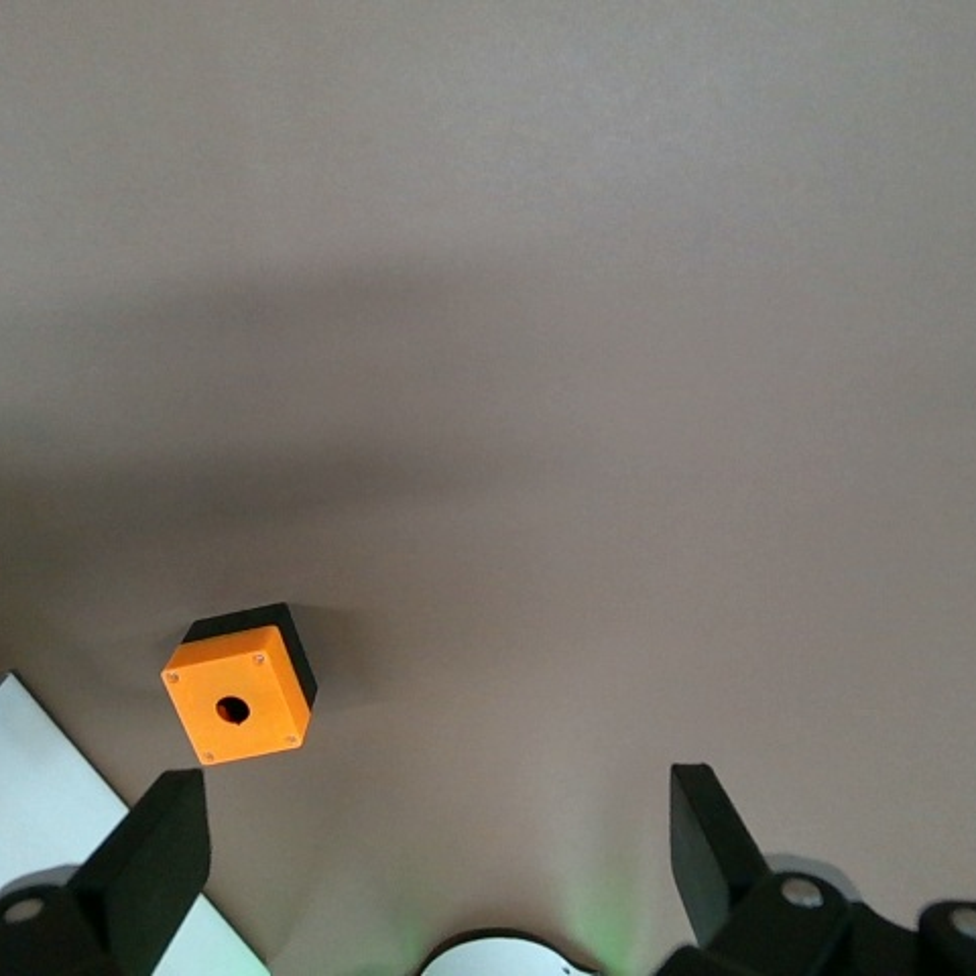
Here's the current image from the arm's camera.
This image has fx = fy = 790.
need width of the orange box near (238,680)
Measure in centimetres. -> approximately 9.4 cm
